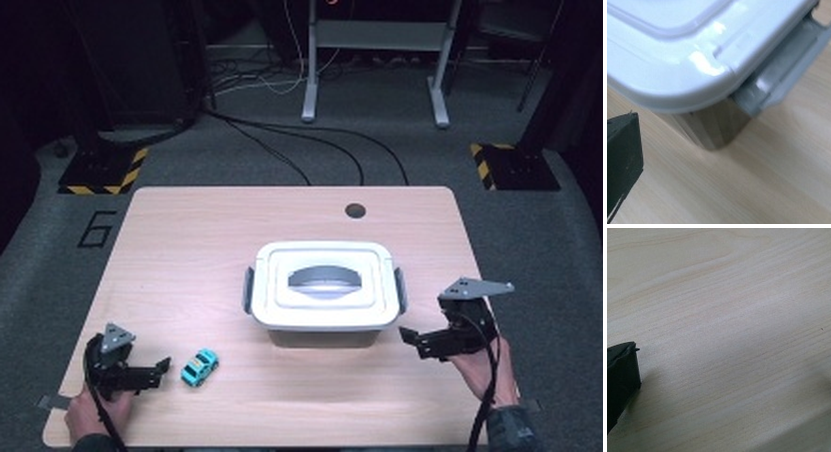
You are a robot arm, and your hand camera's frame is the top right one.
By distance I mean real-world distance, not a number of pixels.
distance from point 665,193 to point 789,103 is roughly fifteen centimetres
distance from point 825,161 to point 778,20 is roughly fourteen centimetres
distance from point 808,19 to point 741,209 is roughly sixteen centimetres
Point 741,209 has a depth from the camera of twenty centimetres.
